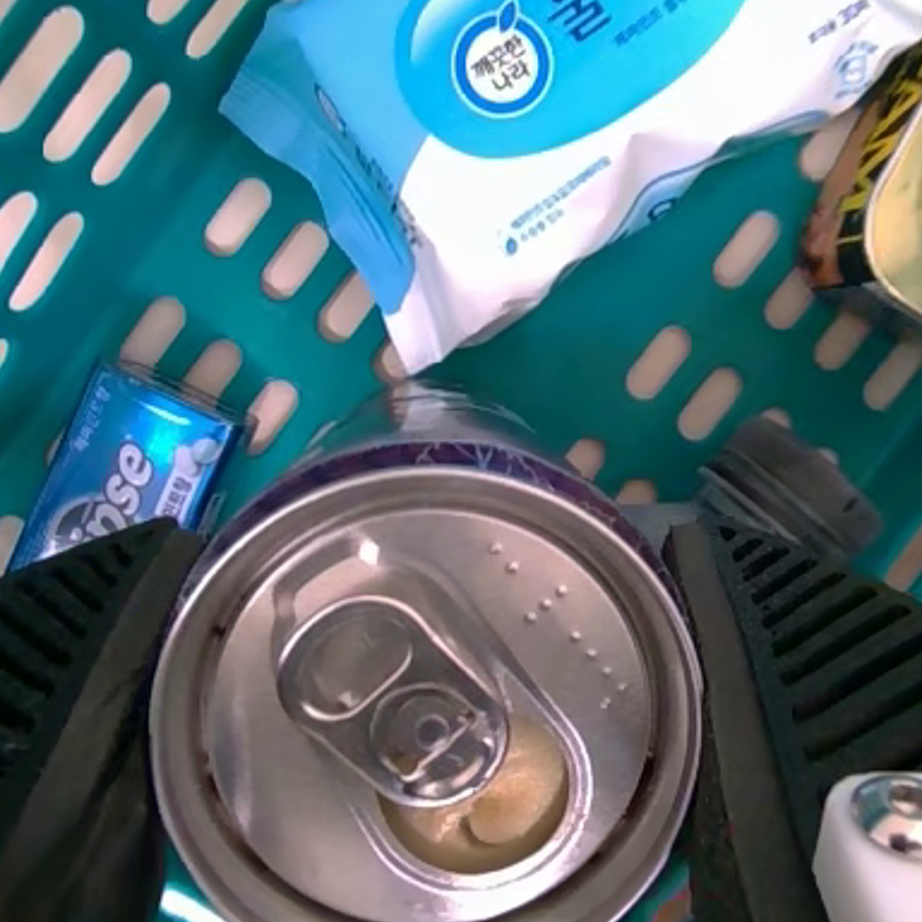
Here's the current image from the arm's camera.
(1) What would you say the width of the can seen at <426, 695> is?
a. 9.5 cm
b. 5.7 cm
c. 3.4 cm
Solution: b
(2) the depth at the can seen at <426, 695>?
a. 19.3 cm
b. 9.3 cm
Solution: b
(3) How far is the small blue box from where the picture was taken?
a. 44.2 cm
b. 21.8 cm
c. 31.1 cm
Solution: b
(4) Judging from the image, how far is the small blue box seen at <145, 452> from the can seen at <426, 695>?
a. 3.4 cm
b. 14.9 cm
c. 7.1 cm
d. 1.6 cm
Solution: b
